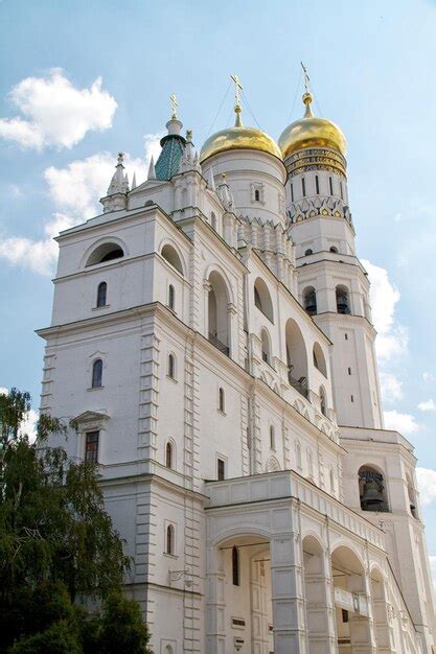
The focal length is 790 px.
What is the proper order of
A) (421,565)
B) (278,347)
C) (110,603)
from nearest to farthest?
(110,603) → (278,347) → (421,565)

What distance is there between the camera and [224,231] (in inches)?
1348

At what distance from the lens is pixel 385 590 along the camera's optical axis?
32.7 metres

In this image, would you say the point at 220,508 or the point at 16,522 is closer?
the point at 16,522

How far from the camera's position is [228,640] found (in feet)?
84.3

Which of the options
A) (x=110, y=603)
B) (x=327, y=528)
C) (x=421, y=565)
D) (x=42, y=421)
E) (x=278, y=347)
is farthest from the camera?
(x=421, y=565)

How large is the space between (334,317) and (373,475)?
1046cm

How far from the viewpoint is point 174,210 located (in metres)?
31.4

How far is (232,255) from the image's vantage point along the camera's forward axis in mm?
33031

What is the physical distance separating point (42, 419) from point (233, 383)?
31.8 feet

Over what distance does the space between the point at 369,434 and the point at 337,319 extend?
8.18 meters

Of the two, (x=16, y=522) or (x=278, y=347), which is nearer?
(x=16, y=522)

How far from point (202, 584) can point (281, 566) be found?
2.86m

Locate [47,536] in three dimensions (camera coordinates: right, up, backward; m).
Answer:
(-4.44, -5.46, -20.55)

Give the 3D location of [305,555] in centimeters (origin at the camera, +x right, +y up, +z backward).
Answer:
(309, -805, -2777)

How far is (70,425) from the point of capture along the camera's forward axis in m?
25.2

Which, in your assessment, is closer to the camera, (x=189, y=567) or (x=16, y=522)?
(x=16, y=522)

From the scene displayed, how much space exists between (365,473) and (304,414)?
10.7 m

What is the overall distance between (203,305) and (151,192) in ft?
19.4

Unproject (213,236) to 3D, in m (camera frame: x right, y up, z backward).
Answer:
(-0.17, 3.64, -31.73)

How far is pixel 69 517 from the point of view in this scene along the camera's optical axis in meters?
21.0

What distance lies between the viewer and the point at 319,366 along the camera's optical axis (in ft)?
142

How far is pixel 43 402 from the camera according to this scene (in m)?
27.3
